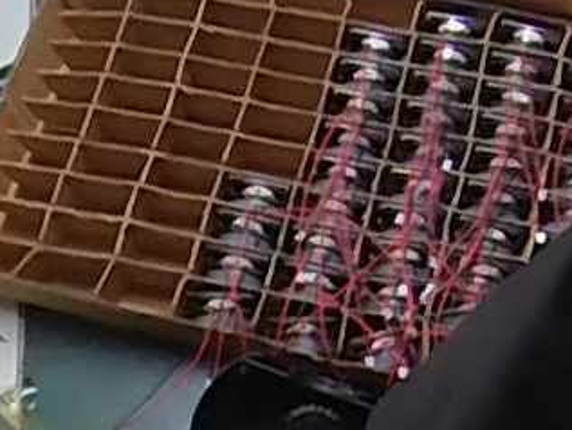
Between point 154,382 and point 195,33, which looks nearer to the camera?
point 154,382

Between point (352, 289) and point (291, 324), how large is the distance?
0.047 m

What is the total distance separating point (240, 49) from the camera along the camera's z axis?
2.544 feet

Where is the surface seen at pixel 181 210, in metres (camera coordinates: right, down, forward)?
(-0.076, -0.003, 0.743)

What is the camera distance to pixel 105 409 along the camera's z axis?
70.6cm

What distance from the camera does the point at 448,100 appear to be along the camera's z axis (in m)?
0.759

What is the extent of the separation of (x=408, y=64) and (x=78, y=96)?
252mm

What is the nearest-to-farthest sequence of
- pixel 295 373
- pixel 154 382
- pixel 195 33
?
pixel 295 373, pixel 154 382, pixel 195 33

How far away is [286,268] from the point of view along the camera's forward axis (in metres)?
0.695

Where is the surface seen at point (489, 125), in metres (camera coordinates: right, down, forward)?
(0.148, -0.065, 0.748)

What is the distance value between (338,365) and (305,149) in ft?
0.557

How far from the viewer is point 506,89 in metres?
0.759

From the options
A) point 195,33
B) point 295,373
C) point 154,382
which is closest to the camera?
point 295,373

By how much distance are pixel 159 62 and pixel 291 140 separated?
0.120m

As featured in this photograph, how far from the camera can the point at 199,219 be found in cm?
73.7

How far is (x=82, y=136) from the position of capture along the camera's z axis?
0.756 metres

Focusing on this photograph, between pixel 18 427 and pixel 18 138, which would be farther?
pixel 18 138

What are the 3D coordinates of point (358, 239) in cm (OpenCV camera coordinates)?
(4.9, 1.7, 69.4)

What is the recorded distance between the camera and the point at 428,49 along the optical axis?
0.784 meters

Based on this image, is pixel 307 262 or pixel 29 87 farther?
pixel 29 87

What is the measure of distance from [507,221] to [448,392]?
1.102 feet

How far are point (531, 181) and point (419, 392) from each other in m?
0.348

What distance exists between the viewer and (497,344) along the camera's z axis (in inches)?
14.98
